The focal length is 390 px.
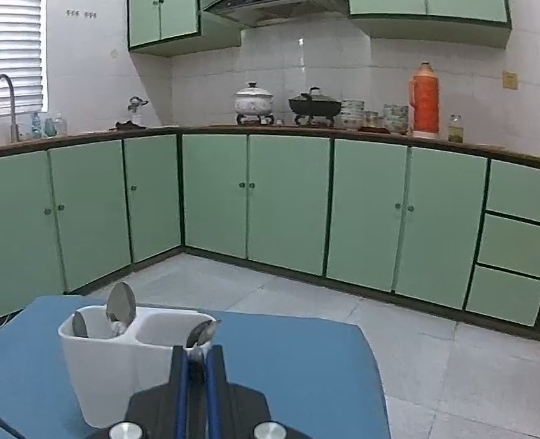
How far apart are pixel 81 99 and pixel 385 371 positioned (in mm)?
2220

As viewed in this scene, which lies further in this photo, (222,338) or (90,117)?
(90,117)

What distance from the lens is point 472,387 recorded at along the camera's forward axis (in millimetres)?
1187

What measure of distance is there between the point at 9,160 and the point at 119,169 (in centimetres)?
61.5

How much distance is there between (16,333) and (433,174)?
1.600 meters

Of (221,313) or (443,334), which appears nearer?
(221,313)

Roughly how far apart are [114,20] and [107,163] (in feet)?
3.999

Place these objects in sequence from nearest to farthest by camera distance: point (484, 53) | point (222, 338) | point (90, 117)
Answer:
point (222, 338)
point (484, 53)
point (90, 117)

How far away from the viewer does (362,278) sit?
6.131 ft

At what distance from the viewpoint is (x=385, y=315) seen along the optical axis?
66.92 inches

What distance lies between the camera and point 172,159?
88.02 inches

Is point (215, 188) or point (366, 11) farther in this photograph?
point (215, 188)

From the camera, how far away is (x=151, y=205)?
212.3 cm

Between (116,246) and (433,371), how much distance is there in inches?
63.22

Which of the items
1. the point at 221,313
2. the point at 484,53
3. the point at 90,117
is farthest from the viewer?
the point at 90,117

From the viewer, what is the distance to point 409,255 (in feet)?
5.643

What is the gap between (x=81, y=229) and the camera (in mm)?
1697

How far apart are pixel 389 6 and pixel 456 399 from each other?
5.393ft

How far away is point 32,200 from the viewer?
1.448 metres

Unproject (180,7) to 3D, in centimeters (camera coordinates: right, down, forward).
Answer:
(-48.6, -133.3, 213.1)

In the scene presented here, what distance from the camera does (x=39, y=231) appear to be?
1.490 meters

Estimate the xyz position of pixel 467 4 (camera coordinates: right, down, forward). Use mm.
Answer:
(928, -973, 1401)

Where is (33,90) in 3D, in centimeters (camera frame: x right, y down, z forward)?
(-130.9, -79.2, 186.2)
